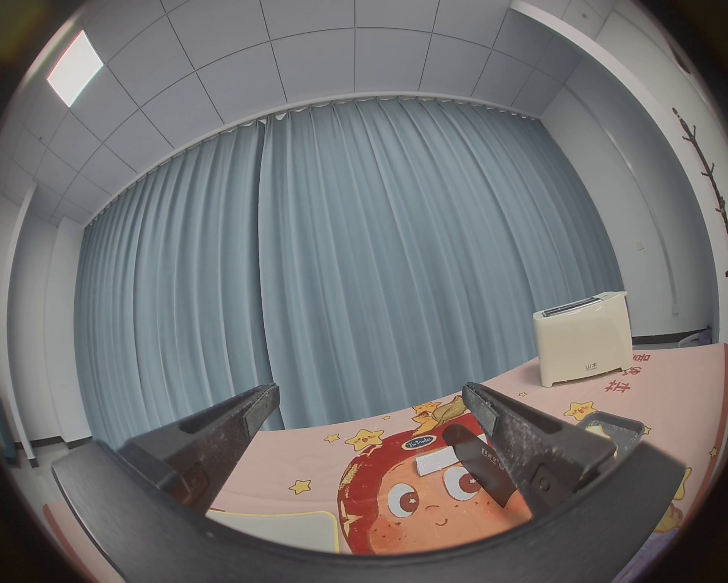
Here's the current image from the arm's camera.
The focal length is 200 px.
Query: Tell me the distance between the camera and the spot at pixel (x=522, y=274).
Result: About 106.0 centimeters
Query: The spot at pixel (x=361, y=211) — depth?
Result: About 109.2 centimeters
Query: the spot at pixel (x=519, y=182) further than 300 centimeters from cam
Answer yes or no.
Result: No
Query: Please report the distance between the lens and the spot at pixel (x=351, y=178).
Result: About 114.1 centimeters
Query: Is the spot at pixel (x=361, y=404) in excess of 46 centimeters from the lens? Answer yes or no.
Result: Yes
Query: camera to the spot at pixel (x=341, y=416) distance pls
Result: About 92.0 centimeters
